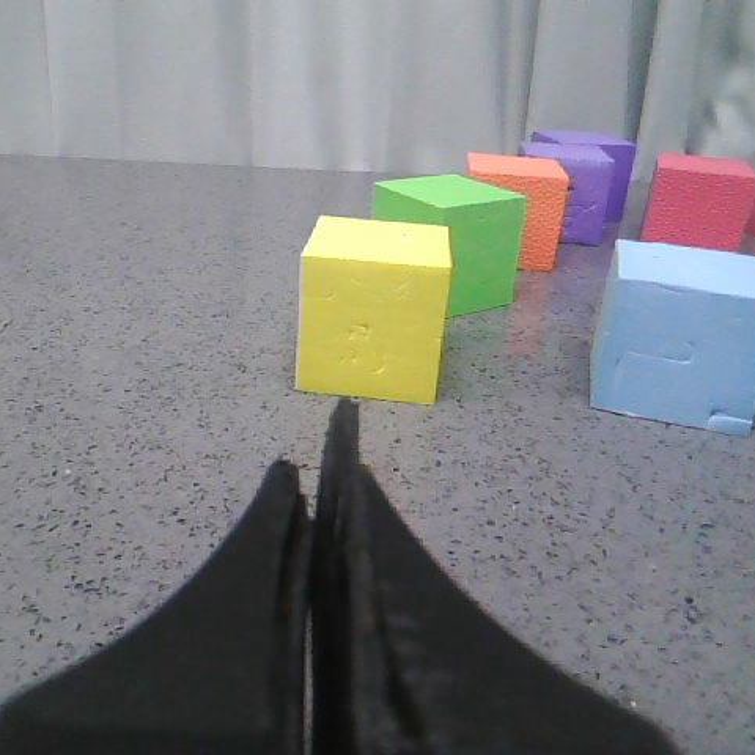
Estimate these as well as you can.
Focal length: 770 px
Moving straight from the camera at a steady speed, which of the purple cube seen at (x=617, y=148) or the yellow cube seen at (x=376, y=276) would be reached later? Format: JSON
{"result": "the purple cube"}
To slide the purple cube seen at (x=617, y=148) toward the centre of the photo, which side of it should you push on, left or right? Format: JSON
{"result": "right"}
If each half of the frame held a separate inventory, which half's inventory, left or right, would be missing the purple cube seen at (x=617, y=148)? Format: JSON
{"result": "left"}
